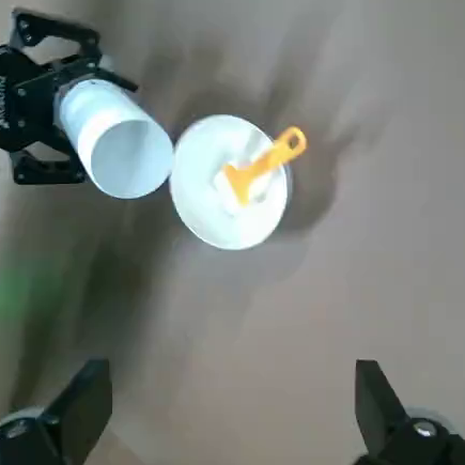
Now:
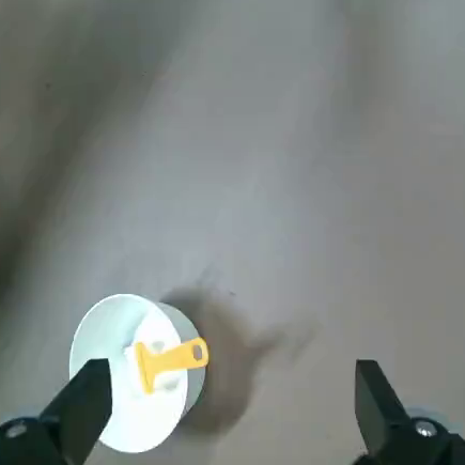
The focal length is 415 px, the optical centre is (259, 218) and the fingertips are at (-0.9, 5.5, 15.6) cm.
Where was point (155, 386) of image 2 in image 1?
[249, 198]
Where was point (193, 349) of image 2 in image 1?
[288, 141]
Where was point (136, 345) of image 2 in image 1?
[225, 169]
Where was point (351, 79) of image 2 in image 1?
out of view
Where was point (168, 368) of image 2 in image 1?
[261, 174]
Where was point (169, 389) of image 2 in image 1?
[259, 201]
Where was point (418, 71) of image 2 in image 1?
out of view
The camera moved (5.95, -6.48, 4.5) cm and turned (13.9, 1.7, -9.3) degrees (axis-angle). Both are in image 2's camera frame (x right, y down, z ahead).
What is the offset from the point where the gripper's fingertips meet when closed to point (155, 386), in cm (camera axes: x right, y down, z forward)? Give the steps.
Match in image 1: (249, 198)
Lens distortion: small
Without the rotation = (249, 198) rotated by (-13.9, -1.7, 9.3) degrees = (232, 297)
Disparity in y = 297 - 386 = -89 px
Pixels from centre = 297 - 218 = 79 px
Depth = (focal length * move down - pixels from centre * move ahead) / disparity = (415 * (-6.48) - 79 * 4.5) / (-89) = (-2689.2 - 355.5) / (-89) = -3044.7 / (-89) = 34.2 cm
Right of the camera = (x - centre x) * depth / focal length = (155 - 259) * 34.2 / 415 = -8.6 cm
Down from the camera = (y - centre y) * depth / focal length = (386 - 218) * 34.2 / 415 = 13.8 cm
From the fingertips = (right, down, depth) - fingertips = (-8.6, 13.8, 34.2) - (-0.9, 5.5, 15.6) = (-7.7, 8.3, 18.6) cm
Would closing now pinch that exact spot? no
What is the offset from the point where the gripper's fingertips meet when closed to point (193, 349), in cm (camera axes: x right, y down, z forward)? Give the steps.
Match in image 1: (288, 141)
Lens distortion: small
Without the rotation = (288, 141) rotated by (-13.9, -1.7, 9.3) degrees = (279, 247)
Disparity in y = 247 - 349 = -102 px
Pixels from centre = 247 - 218 = 29 px
Depth = (focal length * move down - pixels from centre * move ahead) / disparity = (415 * (-6.48) - 29 * 4.5) / (-102) = (-2689.2 - 130.5) / (-102) = -2819.7 / (-102) = 27.6 cm
Right of the camera = (x - centre x) * depth / focal length = (193 - 259) * 27.6 / 415 = -4.4 cm
Down from the camera = (y - centre y) * depth / focal length = (349 - 218) * 27.6 / 415 = 8.7 cm
From the fingertips = (right, down, depth) - fingertips = (-4.4, 8.7, 27.6) - (-0.9, 5.5, 15.6) = (-3.5, 3.2, 12.0) cm
Would closing now pinch that exact spot? no
